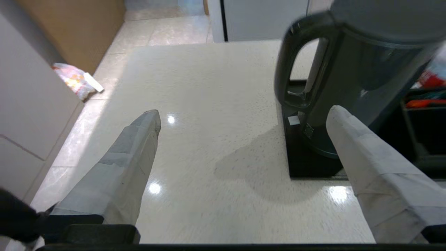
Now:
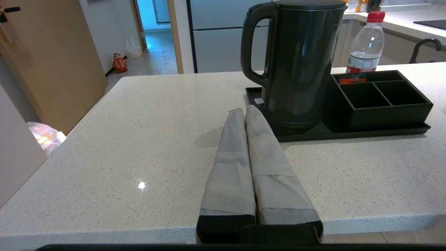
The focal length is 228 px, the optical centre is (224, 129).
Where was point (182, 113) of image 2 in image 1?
[202, 119]
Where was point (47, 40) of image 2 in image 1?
out of view
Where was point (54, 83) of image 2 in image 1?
[70, 17]
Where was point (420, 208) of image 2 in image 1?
out of view
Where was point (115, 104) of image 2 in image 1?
[128, 97]
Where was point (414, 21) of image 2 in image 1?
out of view
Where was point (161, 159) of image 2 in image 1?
[178, 194]
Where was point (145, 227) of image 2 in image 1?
out of view
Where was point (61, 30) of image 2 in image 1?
out of view
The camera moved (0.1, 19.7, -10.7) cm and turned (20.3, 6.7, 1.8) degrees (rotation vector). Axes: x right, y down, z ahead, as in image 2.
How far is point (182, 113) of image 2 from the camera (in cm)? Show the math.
Same point in image 1: (202, 119)
Lens distortion: small
With the camera's turn undone = (202, 119) rotated by (-20.3, -6.7, -1.8) degrees = (174, 204)
Disparity in y = 204 − 113 = 91 px
Pixels from centre = 204 − 129 = 75 px
Depth = (focal length × move down − pixels from centre × move ahead) / disparity = (228 × 19.7 − 75 × (-10.7)) / 91 = (4491.6 − (-802.5)) / 91 = 5294.1 / 91 = 58.2 cm
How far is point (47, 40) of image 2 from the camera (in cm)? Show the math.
Same point in image 1: out of view, so can't triangulate
Depth ≈ 192.9 cm
